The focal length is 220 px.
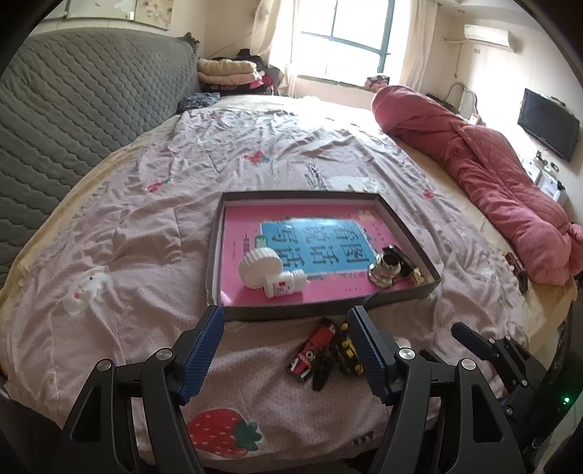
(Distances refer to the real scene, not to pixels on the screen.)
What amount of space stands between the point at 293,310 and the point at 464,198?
778mm

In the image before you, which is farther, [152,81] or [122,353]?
[152,81]

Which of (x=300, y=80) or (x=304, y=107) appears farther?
(x=300, y=80)

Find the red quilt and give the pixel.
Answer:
(492, 175)

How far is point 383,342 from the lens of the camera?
0.270ft

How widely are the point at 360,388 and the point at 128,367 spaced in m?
0.213

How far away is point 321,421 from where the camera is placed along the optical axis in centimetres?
17.0

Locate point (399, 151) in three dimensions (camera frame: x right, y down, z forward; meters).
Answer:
(0.443, -0.392, 0.752)

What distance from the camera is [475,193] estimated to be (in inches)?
23.01

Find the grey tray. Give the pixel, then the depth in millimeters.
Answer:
(291,313), 234 millimeters

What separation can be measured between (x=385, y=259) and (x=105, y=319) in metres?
0.364

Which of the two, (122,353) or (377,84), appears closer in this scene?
(122,353)

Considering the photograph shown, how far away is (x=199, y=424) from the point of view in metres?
0.152

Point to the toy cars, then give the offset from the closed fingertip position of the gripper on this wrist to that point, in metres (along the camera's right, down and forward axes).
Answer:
(328, 346), offset (0.044, 0.069, 0.094)

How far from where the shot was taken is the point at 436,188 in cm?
59.4

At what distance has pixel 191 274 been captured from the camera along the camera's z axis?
0.275 metres

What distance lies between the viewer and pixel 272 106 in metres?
1.138

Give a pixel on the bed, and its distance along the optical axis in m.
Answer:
(182, 204), 0.372 m

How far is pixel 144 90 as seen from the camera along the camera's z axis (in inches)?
26.54

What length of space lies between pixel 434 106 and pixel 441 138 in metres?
0.173

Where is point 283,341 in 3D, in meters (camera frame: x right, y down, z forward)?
(-0.005, 0.095, 0.221)
